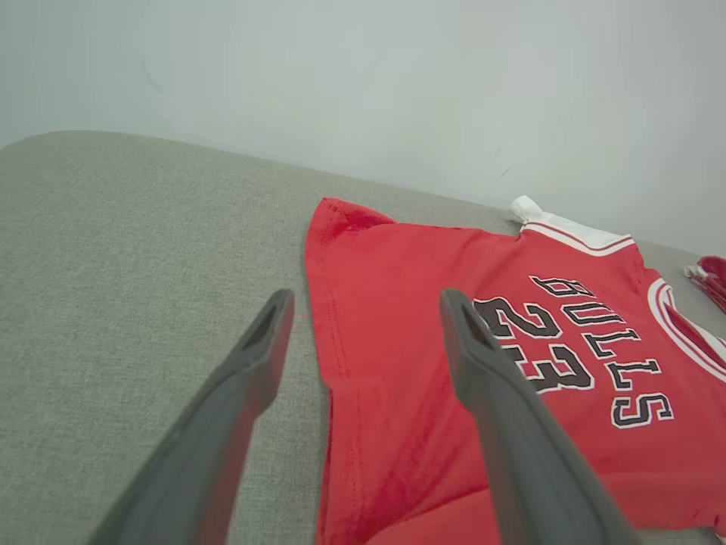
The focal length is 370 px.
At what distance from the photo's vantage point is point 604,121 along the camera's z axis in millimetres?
591

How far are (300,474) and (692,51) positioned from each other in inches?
30.19

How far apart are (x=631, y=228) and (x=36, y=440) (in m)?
0.917

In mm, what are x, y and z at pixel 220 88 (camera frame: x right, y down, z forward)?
(-202, -260, 511)

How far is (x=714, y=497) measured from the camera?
23.1 centimetres

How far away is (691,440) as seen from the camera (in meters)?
0.265

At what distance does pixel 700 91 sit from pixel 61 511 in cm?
88.6

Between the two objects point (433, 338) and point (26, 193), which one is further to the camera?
point (26, 193)

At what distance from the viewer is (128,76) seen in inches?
19.31

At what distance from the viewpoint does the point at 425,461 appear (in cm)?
19.7

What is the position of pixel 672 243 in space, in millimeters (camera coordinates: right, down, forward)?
(662, -62, 779)

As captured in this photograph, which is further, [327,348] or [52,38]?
[52,38]

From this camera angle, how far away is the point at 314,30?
1.562 ft

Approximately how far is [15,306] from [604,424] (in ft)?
1.242

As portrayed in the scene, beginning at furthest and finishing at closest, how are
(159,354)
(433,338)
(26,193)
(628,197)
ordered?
(628,197), (26,193), (433,338), (159,354)

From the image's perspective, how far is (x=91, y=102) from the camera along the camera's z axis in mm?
508

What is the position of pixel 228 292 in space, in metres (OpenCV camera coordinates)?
(-0.091, 0.013, 0.248)

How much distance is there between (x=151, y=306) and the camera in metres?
0.228

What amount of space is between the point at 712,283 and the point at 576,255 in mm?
218

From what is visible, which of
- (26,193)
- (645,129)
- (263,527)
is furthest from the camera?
(645,129)

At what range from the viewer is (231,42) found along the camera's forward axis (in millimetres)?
476

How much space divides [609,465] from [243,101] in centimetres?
57.4

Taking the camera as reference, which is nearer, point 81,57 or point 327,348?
point 327,348
